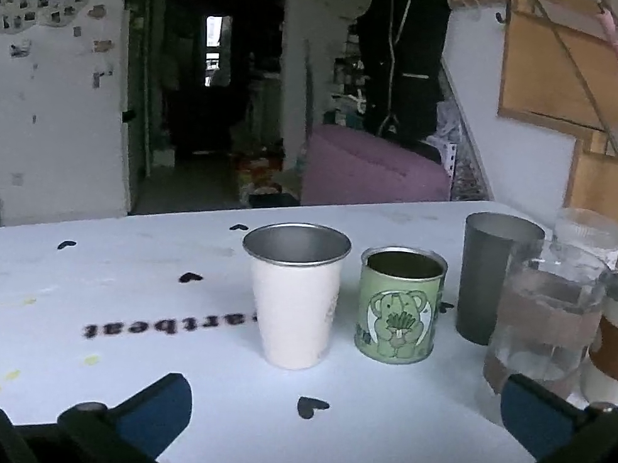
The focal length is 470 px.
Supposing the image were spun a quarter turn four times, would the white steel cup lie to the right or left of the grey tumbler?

Left

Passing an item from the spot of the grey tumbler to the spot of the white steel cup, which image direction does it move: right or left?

Left

